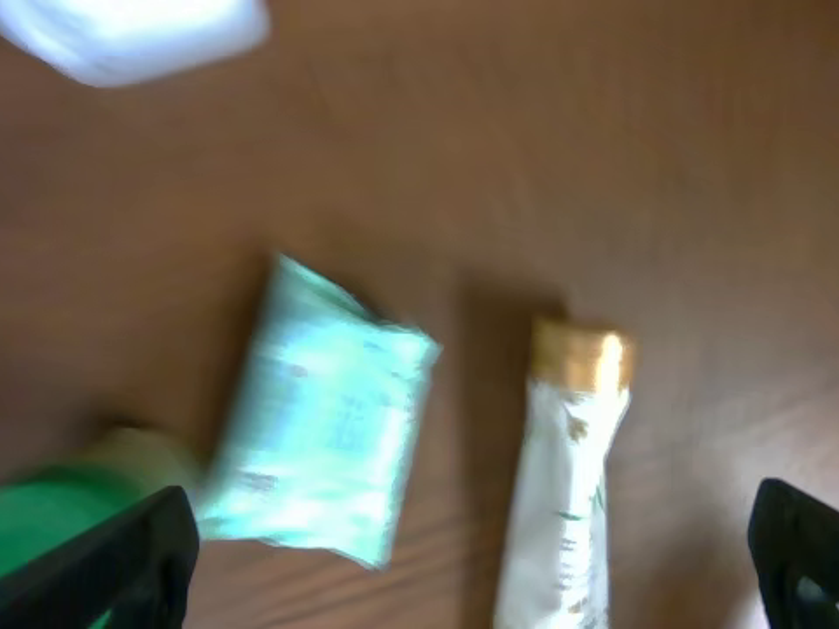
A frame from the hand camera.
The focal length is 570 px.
**Suppose the green packet @ (x=310, y=470) stays put and the white packet @ (x=554, y=561) is blown away from it. Would the white packet @ (x=554, y=561) drift to the right in the photo?**
Yes

**Would nudging the white packet @ (x=554, y=561) rightward in the camera's view give it more room from the green packet @ (x=310, y=470)?**
Yes

